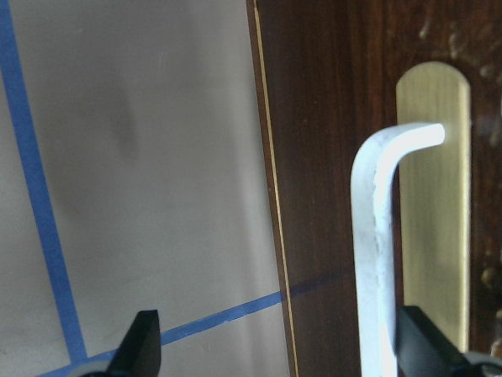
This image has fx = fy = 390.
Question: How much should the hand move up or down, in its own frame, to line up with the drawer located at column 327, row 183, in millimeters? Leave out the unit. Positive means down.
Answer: -47

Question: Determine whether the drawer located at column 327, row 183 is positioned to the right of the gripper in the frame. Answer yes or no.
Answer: yes

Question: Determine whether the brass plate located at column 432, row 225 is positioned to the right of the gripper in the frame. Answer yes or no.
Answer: yes

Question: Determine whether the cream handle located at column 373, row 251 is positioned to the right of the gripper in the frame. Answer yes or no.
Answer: yes

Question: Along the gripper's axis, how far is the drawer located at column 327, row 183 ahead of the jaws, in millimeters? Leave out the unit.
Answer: 62

